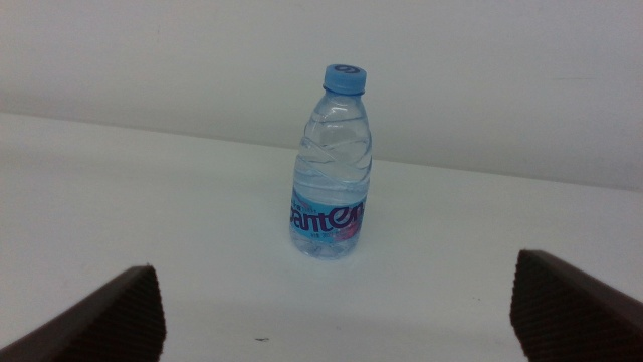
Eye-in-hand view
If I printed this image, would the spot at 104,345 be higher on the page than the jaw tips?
no
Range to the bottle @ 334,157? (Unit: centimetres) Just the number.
34.3
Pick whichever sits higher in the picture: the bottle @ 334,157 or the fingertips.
the bottle @ 334,157
